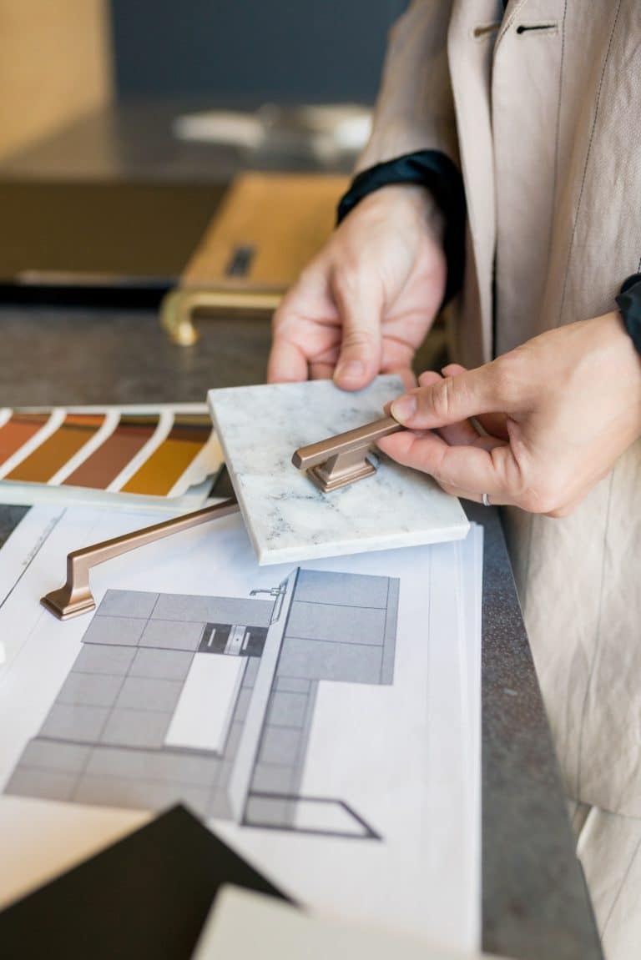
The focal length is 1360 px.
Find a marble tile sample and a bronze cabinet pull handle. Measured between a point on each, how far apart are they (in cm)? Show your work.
Marble tile sample: at (297, 497), depth: about 57.5 cm
Bronze cabinet pull handle: at (115, 547), depth: about 55.5 cm
Gap across the image: about 7.7 cm
Depth gap = 57.5 - 55.5 = 2.0 cm
Total distance = sqrt(gap across the image^2 + depth gap^2) = sqrt(7.7^2 + 2.0^2) = 8.0 cm
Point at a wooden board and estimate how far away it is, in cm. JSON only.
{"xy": [265, 230], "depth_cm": 101.2}
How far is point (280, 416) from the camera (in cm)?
61.8
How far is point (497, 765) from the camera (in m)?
0.493
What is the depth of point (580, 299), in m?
0.601
